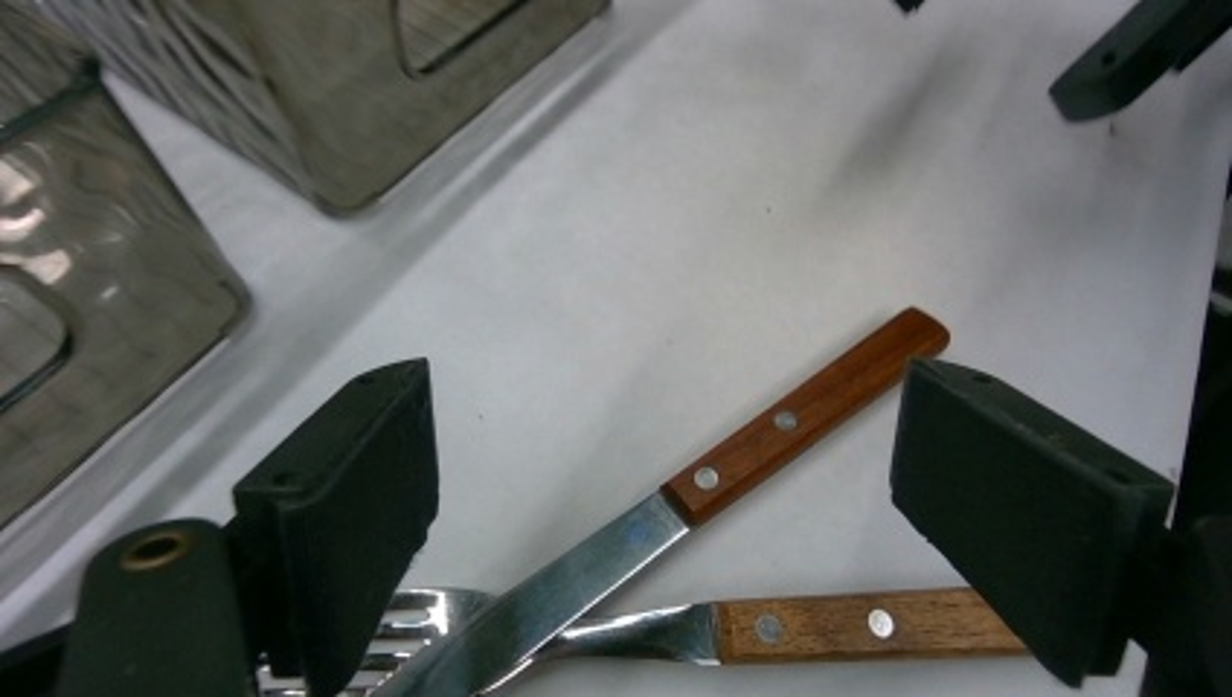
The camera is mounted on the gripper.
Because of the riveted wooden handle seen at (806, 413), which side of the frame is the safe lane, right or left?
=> Left.
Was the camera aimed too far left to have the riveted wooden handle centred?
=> Yes.
